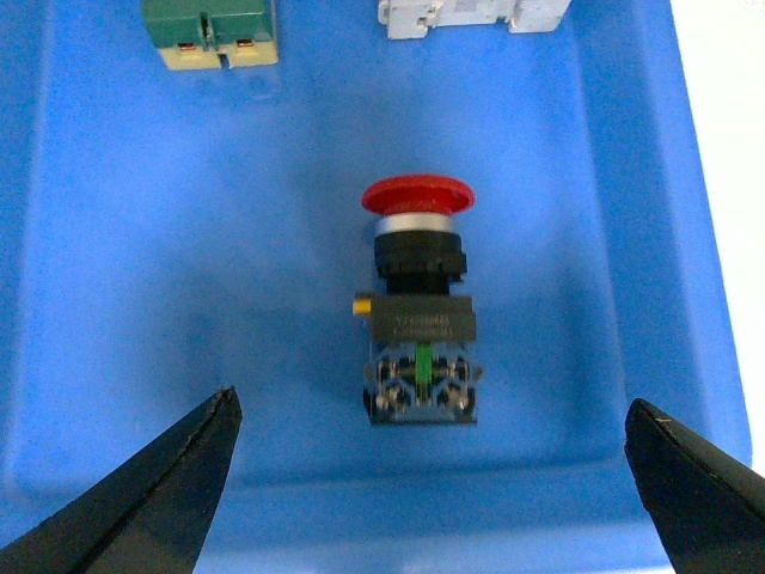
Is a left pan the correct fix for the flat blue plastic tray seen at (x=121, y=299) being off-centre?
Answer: yes
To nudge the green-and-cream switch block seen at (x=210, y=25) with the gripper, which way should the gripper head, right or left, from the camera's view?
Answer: left
